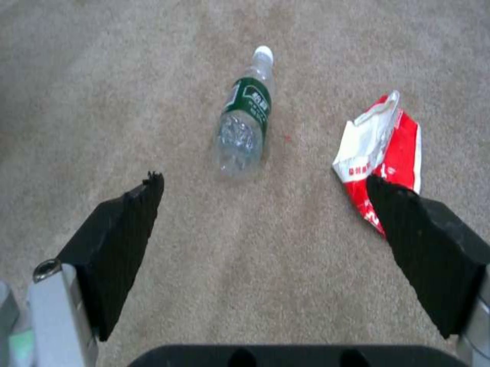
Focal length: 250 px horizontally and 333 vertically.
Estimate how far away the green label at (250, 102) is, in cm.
28.4
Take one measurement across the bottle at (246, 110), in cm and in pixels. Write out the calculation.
Physical size ≈ 5.4 cm
Edge pixels: (224, 106), (269, 115)
Size in pixels = sqrt((269 - 224)^2 + (115 - 106)^2) = 46 px
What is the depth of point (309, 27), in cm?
45.5
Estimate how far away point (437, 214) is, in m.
0.087
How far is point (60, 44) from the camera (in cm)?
42.5
